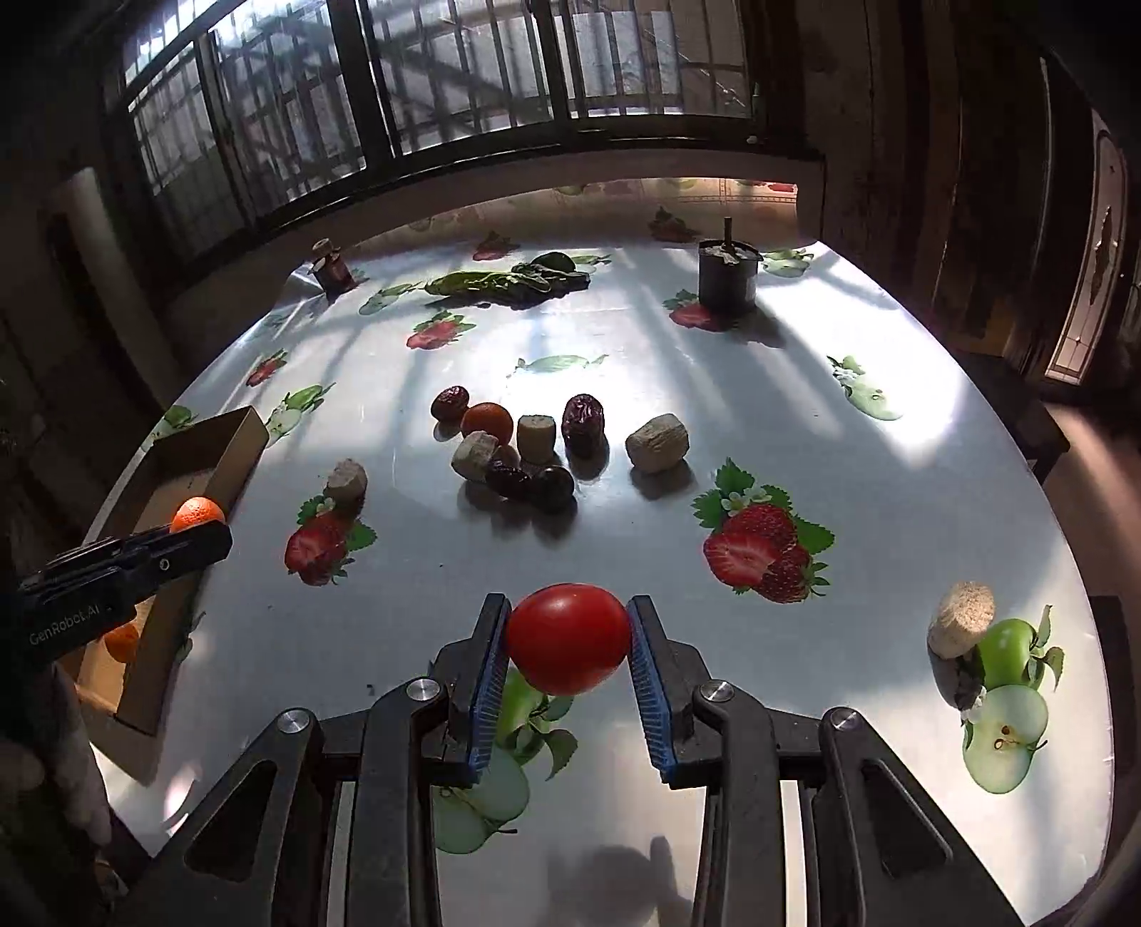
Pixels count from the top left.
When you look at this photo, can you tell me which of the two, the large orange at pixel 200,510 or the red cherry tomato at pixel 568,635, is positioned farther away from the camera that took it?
The large orange.
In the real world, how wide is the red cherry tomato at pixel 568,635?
~3.1 centimetres.
